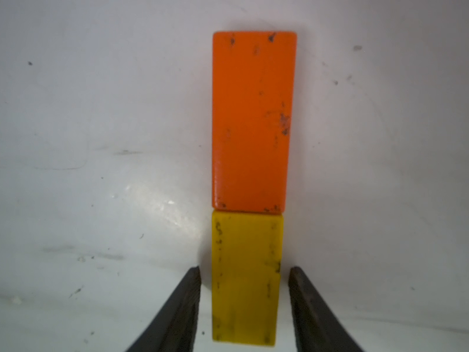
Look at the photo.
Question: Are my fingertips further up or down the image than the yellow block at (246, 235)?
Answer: The fingertips are further down in the image.

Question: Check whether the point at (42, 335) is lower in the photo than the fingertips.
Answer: Yes.

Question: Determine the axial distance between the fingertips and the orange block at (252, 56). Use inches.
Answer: Looks like 0.5 inches.

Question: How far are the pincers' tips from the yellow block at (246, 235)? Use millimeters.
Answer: It measures 32 millimeters.

